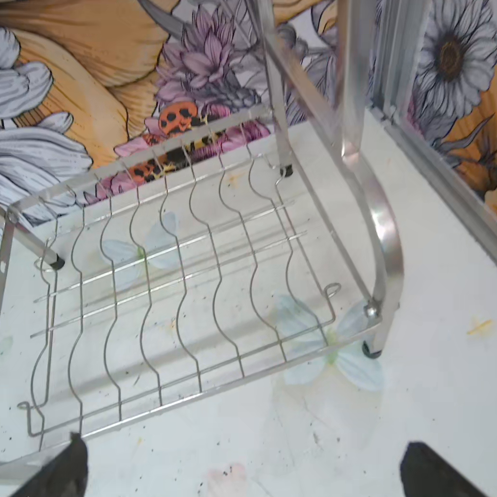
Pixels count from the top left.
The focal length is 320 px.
Robot, how far forward along the approach axis is the dish rack at pixel (172, 281) from your fingertips? [millimeters] Leave out the unit.
Answer: 267
left or right of the jaws: the dish rack at pixel (172, 281)
Answer: left
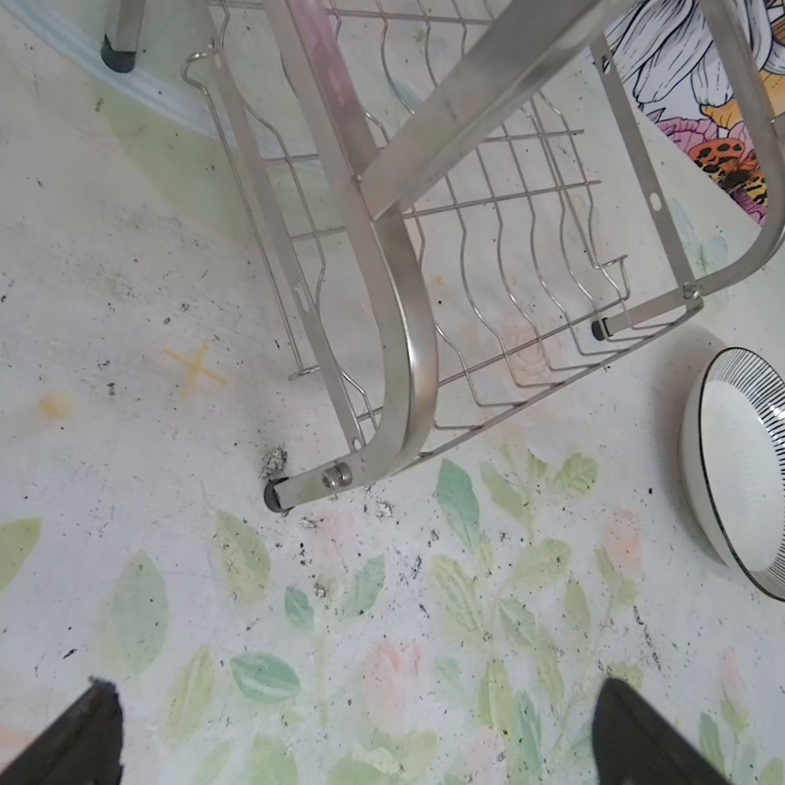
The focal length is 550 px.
Robot, how far forward along the approach axis is the dish rack at pixel (394, 339) from your fingertips? [millimeters] Leave out the unit.
Answer: 84
